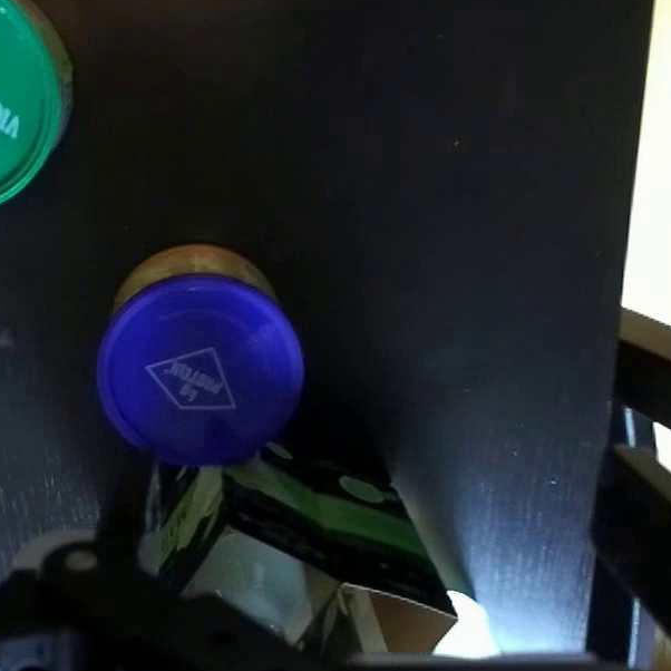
The real width of the blue lid is roughly 0.086 m.
Along the camera's viewing axis, the blue lid is 0.343 m out.
